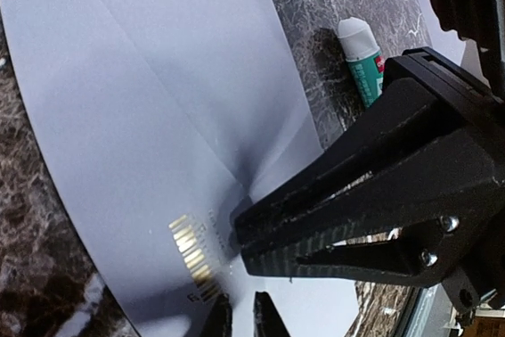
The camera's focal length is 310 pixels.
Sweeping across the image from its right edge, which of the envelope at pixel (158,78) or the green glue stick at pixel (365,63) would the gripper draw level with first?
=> The green glue stick
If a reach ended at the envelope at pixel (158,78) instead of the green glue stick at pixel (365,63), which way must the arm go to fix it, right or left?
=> Right
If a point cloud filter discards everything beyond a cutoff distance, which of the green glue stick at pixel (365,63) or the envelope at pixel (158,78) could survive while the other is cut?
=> The envelope
